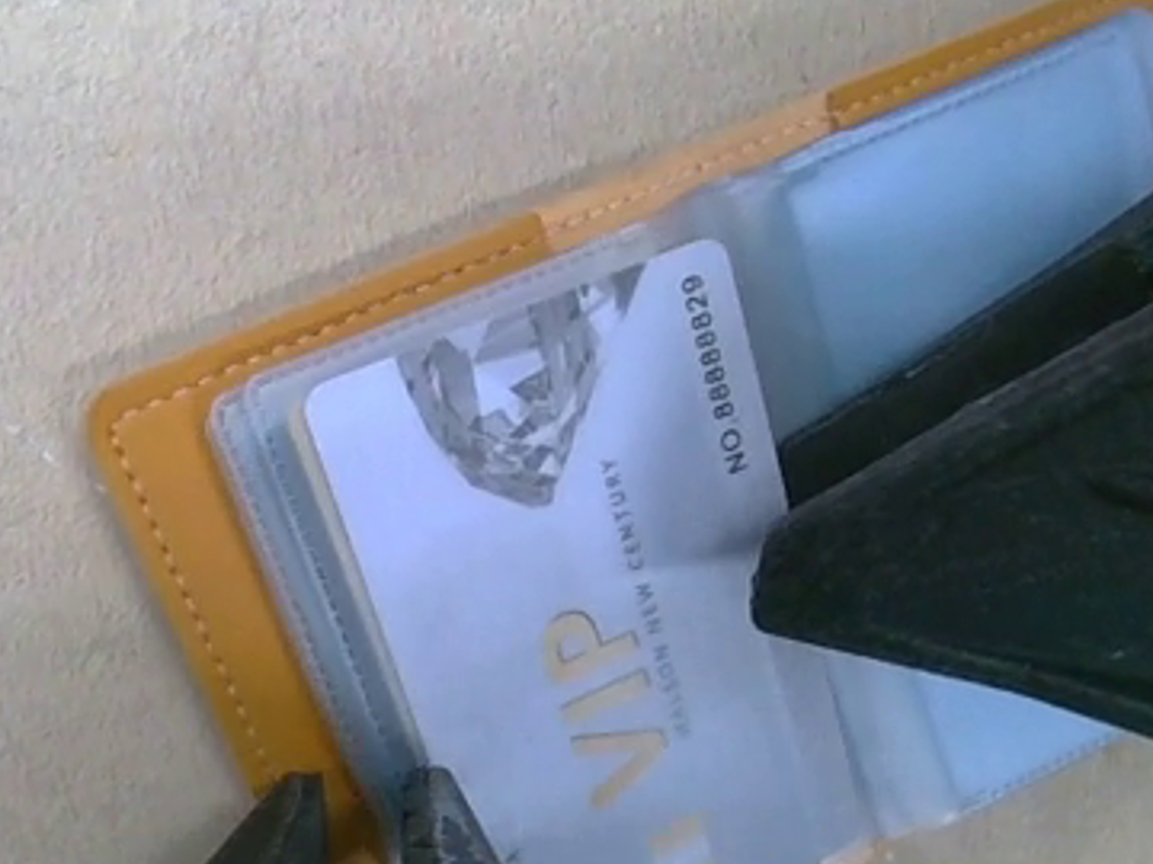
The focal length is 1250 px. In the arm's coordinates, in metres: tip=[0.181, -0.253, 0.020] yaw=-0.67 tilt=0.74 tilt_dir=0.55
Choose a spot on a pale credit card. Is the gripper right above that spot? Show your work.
Pale credit card: pixel (555, 475)
Going straight down, the gripper lands at: (356, 791)
Offset right in the image ≈ 0.023 m
Offset up in the image ≈ 0.037 m
Image right, in the arm's axes = (cos(yaw), sin(yaw)) = (cos(-0.67), sin(-0.67)) = (0.784, -0.621)
Image up, in the arm's axes = (-sin(yaw), cos(yaw)) = (0.621, 0.784)
Move = offset right × image right + offset up × image up = 0.023 × (0.784, -0.621) + 0.037 × (0.621, 0.784) = (0.041, 0.015) m
New position = tip + move = (0.181, -0.253) + (0.041, 0.015) = (0.222, -0.238) m
Length of the move = √(0.041² + 0.015²) = 0.044 m
Lined up (within 0.02 m)? 0.044 ≥ 0.02, so no
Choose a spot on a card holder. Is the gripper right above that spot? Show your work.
Card holder: pixel (171, 433)
Going straight down, the gripper lands at: (356, 791)
Offset right in the image ≈ -0.021 m
Offset up in the image ≈ 0.042 m
Image right, in the arm's axes = (cos(yaw), sin(yaw)) = (cos(-0.67), sin(-0.67)) = (0.784, -0.621)
Image up, in the arm's axes = (-sin(yaw), cos(yaw)) = (0.621, 0.784)
Move = offset right × image right + offset up × image up = -0.021 × (0.784, -0.621) + 0.042 × (0.621, 0.784) = (0.010, 0.046) m
New position = tip + move = (0.181, -0.253) + (0.010, 0.046) = (0.191, -0.207) m
Length of the move = √(0.010² + 0.046²) = 0.047 m
Lined up (within 0.02 m)? 0.047 ≥ 0.02, so no
